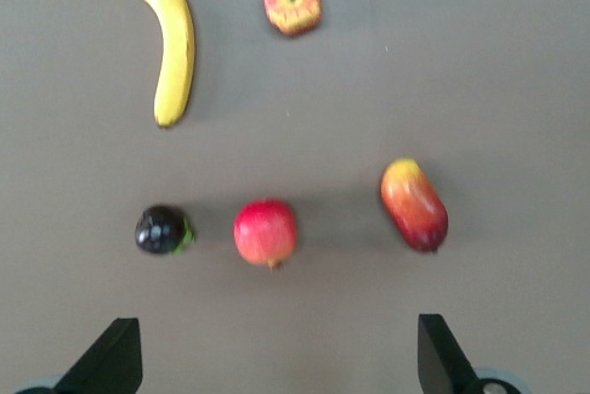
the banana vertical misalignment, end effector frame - Up: 15.1 cm
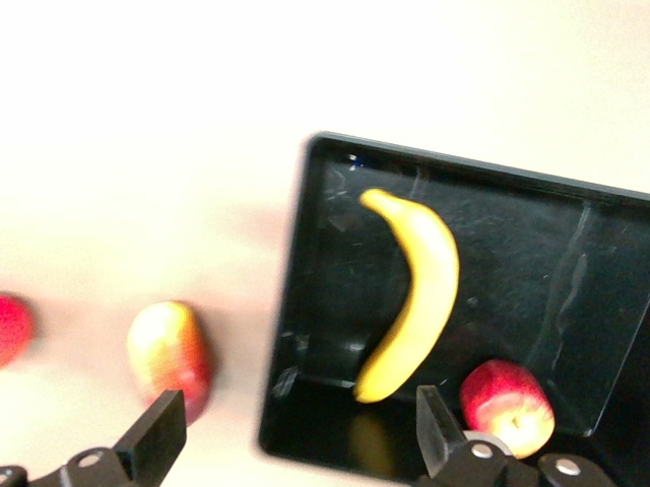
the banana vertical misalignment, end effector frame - Up: 0.9 cm
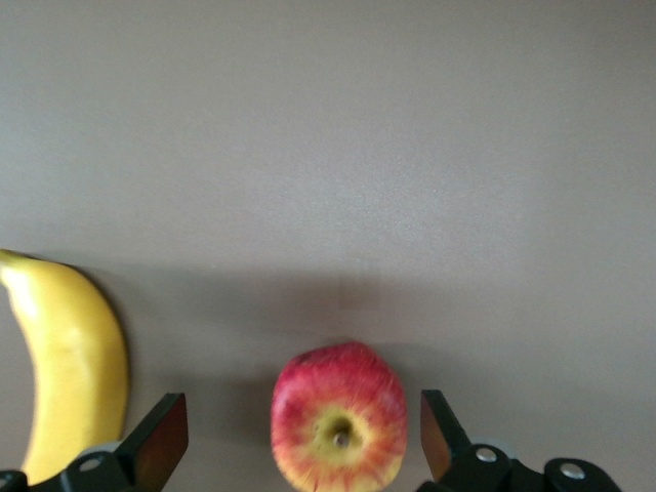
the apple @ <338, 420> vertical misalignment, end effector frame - Down: 2.2 cm
